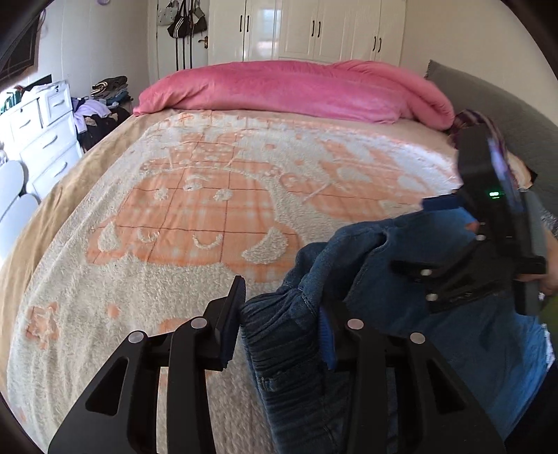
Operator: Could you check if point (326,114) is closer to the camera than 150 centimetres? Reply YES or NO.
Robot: YES
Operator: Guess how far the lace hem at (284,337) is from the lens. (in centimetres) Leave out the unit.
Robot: no lace hem in this image
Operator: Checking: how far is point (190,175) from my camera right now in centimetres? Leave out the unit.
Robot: 29.5
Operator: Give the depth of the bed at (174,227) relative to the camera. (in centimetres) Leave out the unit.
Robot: 21.9
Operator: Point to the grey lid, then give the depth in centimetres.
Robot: not in the image
